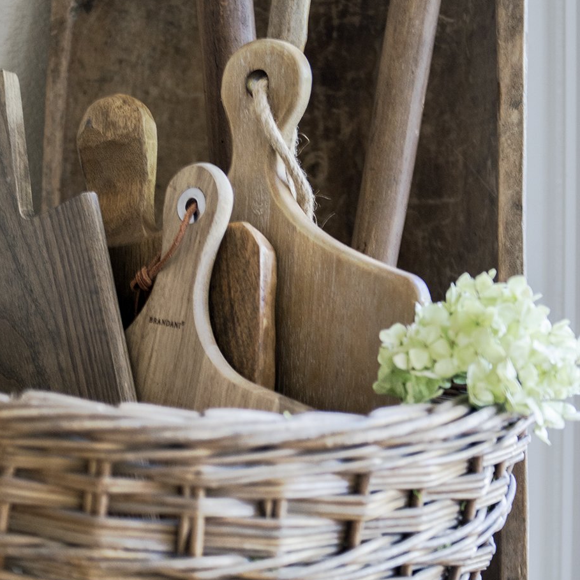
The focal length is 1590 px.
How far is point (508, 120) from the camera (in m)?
1.202
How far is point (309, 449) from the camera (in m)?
0.827
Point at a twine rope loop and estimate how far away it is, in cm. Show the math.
Position in the image: (281, 145)
Edges: (251, 74), (313, 219)
Size in pixels = sqrt((313 - 251)^2 + (219 - 74)^2) = 158 px
True size ≈ 10.5 cm
Distance = focal length * true size / size in pixels = 1590 * 10.5 / 158 = 105.7 cm
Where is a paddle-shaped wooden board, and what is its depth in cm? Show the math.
Position in the image: (304, 251)
Edges: (244, 48), (360, 411)
Size in pixels = sqrt((360 - 244)^2 + (411 - 48)^2) = 381 px
True size ≈ 25.0 cm
Distance = focal length * true size / size in pixels = 1590 * 25.0 / 381 = 104.3 cm
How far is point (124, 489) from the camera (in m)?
0.807
